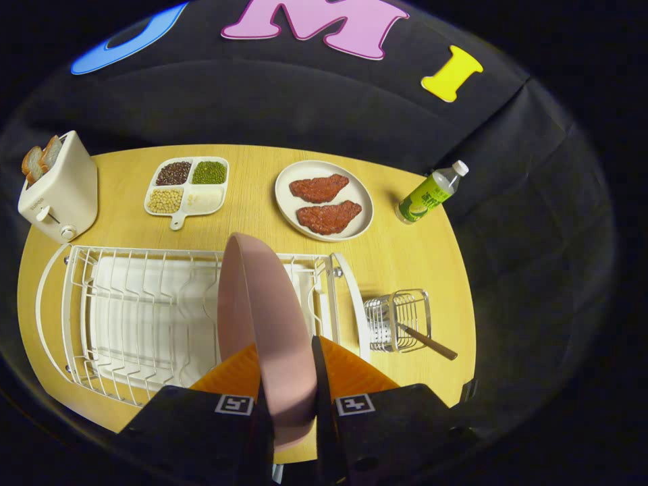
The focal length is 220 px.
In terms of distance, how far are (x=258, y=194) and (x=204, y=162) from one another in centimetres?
14.7

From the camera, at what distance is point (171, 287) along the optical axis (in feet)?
0.832

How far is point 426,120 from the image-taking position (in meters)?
0.518

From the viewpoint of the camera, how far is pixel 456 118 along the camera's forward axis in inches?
19.92

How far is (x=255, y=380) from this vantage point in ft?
0.251

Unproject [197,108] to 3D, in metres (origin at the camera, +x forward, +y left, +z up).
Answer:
(0.346, 0.269, 0.357)

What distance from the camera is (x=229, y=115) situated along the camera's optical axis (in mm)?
399

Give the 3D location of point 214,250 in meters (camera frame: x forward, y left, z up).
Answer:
(0.314, 0.168, -0.012)

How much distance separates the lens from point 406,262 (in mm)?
440

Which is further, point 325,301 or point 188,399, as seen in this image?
point 325,301

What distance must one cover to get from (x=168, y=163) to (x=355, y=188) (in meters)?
0.406

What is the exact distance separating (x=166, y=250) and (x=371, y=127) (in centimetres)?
59.0

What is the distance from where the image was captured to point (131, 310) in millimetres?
213

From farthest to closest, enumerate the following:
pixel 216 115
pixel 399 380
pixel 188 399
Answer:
pixel 216 115
pixel 399 380
pixel 188 399

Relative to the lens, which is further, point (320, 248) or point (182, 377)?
point (320, 248)

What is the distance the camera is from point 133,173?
317mm

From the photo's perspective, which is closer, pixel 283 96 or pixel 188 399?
pixel 188 399

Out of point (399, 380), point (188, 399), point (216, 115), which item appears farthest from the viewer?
point (216, 115)

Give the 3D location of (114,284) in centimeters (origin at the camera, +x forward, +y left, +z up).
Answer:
(21.6, 31.4, -6.9)

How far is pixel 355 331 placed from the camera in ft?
1.081

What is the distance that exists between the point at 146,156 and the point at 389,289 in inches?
24.30

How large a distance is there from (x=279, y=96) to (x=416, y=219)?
44.3 centimetres

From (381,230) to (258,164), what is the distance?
307mm
